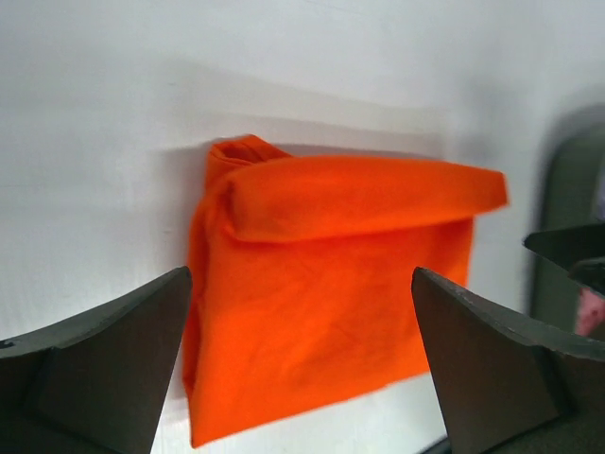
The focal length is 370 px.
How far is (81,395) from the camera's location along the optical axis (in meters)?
0.08

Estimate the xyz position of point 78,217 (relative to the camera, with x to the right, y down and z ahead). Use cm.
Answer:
(-11.8, -0.8, 19.3)

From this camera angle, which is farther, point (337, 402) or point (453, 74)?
point (453, 74)

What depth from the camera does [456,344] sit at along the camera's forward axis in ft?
0.35

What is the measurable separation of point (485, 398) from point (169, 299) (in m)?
0.10

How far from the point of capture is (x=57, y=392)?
0.228 feet

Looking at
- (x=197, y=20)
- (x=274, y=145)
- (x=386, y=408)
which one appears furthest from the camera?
(x=386, y=408)

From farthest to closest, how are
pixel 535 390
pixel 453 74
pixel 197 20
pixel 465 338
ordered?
1. pixel 453 74
2. pixel 197 20
3. pixel 465 338
4. pixel 535 390

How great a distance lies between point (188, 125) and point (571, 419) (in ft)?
0.69

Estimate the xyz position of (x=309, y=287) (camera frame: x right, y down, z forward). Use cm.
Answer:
(0.3, 3.4, 23.7)

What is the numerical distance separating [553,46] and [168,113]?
1.352 feet

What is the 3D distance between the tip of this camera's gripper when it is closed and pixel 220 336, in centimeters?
8.5

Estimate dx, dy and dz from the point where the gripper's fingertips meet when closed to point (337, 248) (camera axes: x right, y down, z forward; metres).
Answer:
(0.024, -0.007, 0.096)

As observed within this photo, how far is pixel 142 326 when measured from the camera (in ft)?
0.34

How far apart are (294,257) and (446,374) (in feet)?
0.41

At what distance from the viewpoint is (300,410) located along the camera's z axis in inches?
9.91

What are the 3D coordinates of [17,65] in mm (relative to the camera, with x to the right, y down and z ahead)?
(-130, -76, 167)

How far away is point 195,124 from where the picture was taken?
0.21m

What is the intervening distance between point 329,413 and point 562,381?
0.30 meters

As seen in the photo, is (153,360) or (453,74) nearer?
(153,360)

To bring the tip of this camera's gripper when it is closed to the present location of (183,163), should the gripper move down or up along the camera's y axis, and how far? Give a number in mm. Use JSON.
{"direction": "up", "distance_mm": 58}

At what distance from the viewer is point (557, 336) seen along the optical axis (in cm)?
8.0

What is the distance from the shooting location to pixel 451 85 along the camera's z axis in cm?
32.2

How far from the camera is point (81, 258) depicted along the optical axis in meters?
0.20

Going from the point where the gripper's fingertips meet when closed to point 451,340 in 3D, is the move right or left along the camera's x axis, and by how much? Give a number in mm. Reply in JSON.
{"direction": "right", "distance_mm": 45}

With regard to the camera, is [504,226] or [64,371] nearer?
[64,371]

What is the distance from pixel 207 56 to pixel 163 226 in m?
0.10
